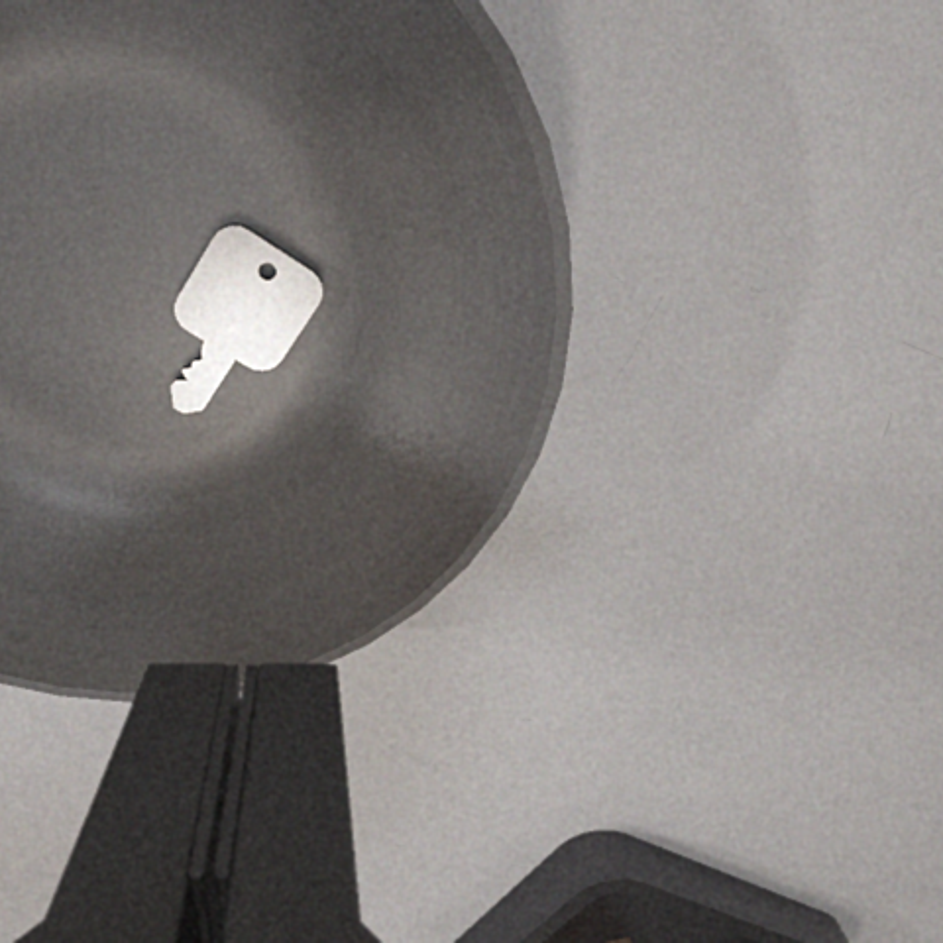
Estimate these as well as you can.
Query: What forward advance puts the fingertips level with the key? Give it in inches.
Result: 4 in
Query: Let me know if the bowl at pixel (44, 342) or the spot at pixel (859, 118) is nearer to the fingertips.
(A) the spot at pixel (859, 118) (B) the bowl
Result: B
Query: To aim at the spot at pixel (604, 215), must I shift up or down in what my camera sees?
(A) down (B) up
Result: B
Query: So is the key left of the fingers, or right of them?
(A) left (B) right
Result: A
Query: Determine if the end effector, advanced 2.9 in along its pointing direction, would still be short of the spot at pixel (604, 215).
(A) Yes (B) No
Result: A
